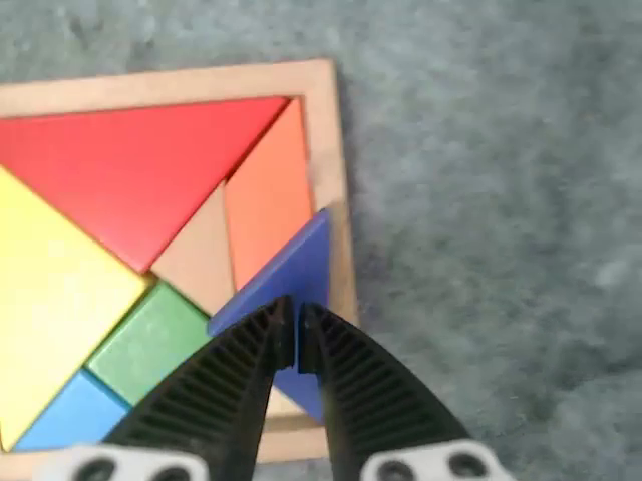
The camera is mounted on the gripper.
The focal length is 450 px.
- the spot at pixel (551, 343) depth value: 5.9 inches.
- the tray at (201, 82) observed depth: 5.3 inches.
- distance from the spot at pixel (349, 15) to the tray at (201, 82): 2.0 inches.
